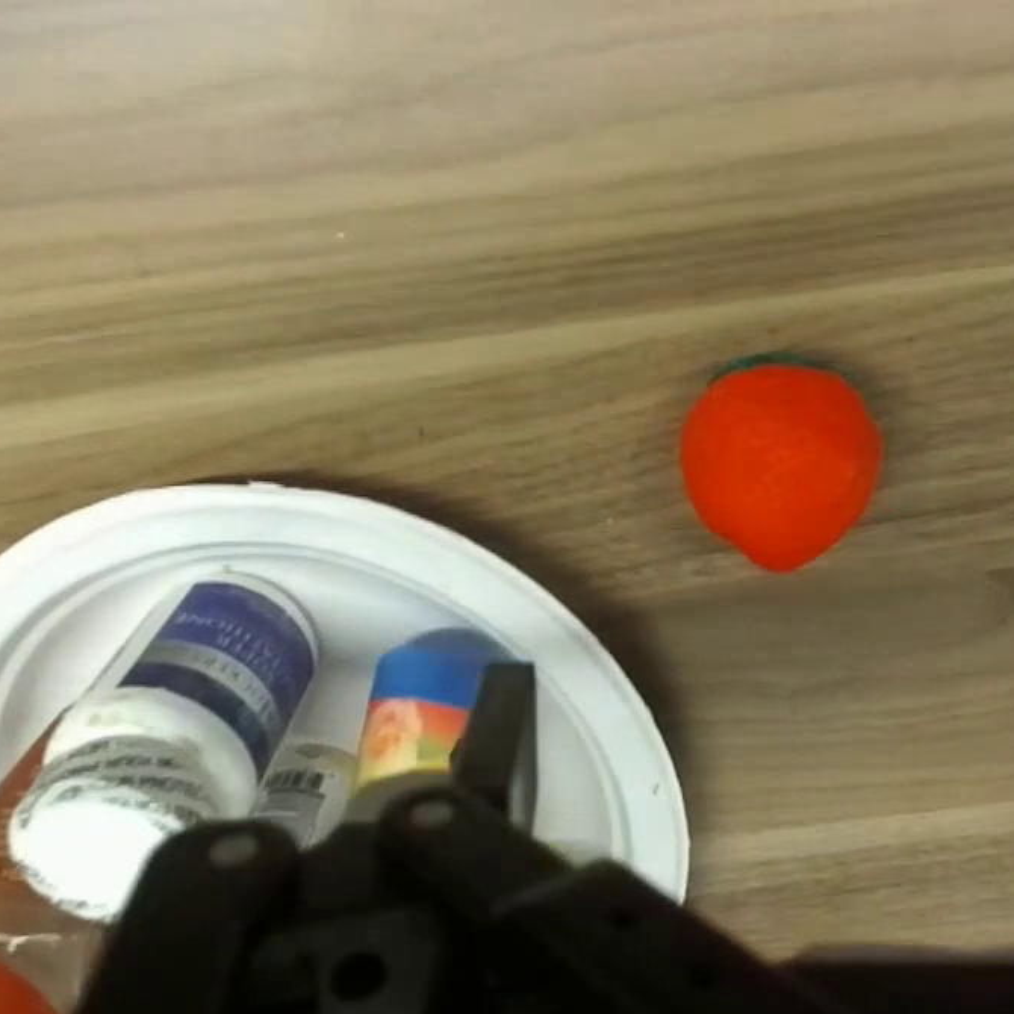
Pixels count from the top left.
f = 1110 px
For this image, determine the depth of the white bottle located at <168, 739>. Measure in mm.
Answer:
237 mm
For this image, determine the depth of the purple-blue label. Measure in mm.
Answer:
264 mm
For this image, determine the depth of the white plate. Measure in mm.
Answer:
279 mm
For this image, determine the depth of the orange toy located at <780, 429>. Measure in mm.
Answer:
236 mm
How wide is the orange toy located at <780, 429> where the fingers would close on it? Measure in mm.
Answer:
44 mm
